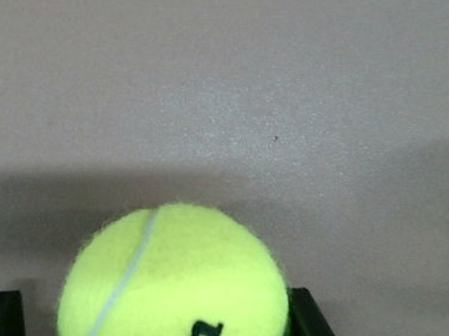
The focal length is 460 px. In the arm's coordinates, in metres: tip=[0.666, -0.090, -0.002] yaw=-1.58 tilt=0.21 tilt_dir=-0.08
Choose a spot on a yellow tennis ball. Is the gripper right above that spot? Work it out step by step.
Yellow tennis ball: pixel (173, 310)
Spot straight below the gripper: (154, 302)
Offset right in the picture ≈ 0.007 m
Offset up in the picture ≈ 0.013 m
Picture right, in the arm's axes = (cos(yaw), sin(yaw)) = (cos(-1.58), sin(-1.58)) = (-0.009, -1.000)
Picture up, in the arm's axes = (-sin(yaw), cos(yaw)) = (1.000, -0.009)
Move = offset right × picture right + offset up × picture up = 0.007 × (-0.009, -1.000) + 0.013 × (1.000, -0.009) = (0.013, -0.007) m
New position = tip + move = (0.666, -0.090) + (0.013, -0.007) = (0.679, -0.097) m
Length of the move = √(0.013² + (-0.007)²) = 0.015 m
Lined up (within 0.02 m)? 0.015 < 0.02, so yes
